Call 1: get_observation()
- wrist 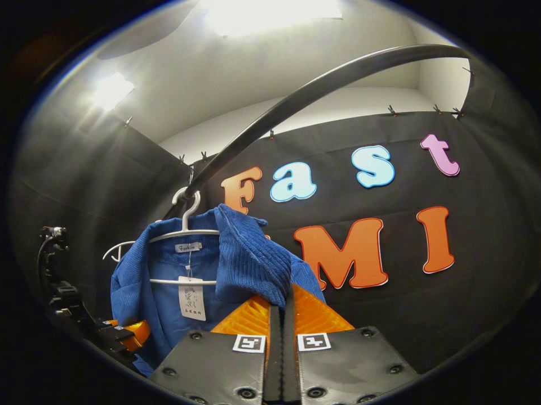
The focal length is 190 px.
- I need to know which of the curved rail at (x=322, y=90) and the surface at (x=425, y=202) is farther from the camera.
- The surface at (x=425, y=202).
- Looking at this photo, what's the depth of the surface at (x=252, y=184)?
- About 105.8 cm.
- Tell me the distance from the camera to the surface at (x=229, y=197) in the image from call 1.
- About 111.0 cm.
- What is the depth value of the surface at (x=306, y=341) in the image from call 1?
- About 5.8 cm.
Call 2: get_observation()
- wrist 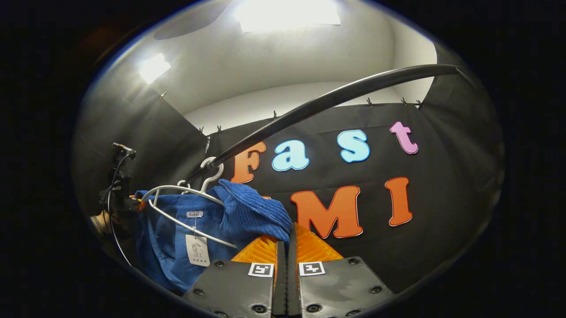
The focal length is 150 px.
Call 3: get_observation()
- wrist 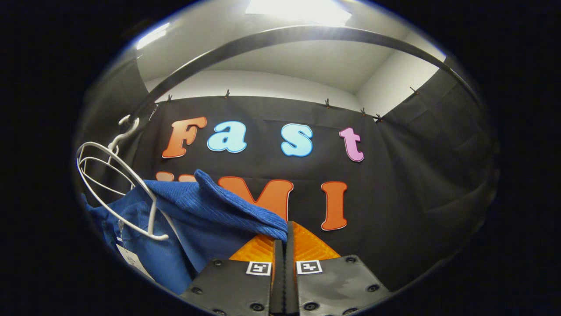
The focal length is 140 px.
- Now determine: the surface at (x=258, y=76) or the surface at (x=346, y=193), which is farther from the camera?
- The surface at (x=258, y=76).
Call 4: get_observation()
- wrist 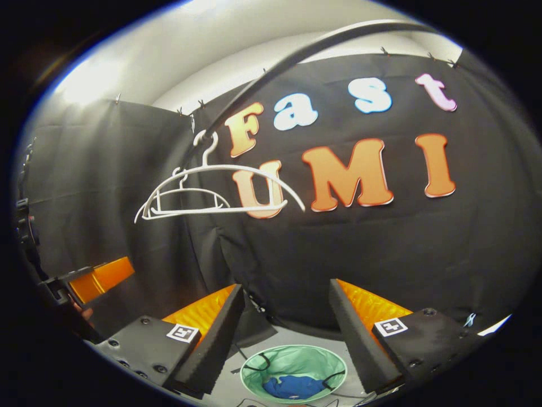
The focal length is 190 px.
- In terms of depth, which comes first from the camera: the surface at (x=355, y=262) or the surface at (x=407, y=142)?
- The surface at (x=407, y=142).
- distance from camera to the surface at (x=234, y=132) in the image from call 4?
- About 108.0 cm.
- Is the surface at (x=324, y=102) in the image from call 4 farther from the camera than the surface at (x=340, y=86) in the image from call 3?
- No.
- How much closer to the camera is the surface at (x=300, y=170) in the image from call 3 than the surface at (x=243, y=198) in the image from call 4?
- 31.0 cm.
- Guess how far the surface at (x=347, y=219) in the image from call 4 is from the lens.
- About 75.8 cm.
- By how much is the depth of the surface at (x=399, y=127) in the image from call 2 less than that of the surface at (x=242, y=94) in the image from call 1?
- 86.9 cm.
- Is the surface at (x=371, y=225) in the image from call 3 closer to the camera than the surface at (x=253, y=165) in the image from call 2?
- Yes.
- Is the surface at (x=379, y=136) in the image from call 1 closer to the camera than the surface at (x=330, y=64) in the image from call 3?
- Yes.
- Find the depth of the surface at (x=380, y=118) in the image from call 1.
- About 79.3 cm.
